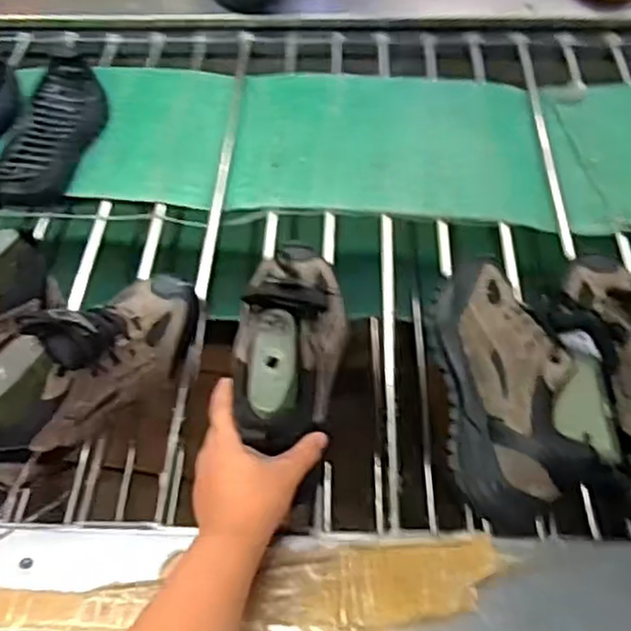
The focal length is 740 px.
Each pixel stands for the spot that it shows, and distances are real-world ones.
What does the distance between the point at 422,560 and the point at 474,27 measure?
37.17 inches

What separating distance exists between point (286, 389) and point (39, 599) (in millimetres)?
260

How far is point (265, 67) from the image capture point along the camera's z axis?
1.151m

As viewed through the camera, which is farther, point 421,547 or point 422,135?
point 422,135

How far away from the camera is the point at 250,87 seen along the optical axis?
1120 mm

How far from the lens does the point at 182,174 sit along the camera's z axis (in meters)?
0.977

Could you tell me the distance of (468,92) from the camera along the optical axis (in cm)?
109.1

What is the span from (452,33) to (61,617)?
1037 millimetres

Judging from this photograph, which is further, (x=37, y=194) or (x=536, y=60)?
(x=536, y=60)

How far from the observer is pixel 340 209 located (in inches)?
36.81

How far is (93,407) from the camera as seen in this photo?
2.233 feet

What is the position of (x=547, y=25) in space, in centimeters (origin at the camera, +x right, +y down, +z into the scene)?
(38.8, -48.7, 124.5)

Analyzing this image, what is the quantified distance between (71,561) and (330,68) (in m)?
0.825

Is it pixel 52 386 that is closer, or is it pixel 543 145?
pixel 52 386

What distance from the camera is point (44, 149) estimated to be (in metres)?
0.985

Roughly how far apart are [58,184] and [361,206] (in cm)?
39.4

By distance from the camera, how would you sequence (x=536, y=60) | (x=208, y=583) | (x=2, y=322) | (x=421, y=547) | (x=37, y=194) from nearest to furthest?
(x=208, y=583)
(x=421, y=547)
(x=2, y=322)
(x=37, y=194)
(x=536, y=60)

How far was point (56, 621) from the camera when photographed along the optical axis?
0.578 meters

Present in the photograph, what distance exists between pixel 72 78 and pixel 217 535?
0.813 metres

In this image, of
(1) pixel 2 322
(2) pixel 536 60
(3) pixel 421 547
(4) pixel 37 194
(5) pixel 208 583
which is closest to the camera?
(5) pixel 208 583

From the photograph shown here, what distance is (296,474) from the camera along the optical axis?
600 millimetres

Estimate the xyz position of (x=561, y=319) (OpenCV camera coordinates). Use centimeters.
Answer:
(22.7, 0.4, 68.3)

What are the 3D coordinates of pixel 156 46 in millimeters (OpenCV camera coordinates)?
(-261, -441, 1202)
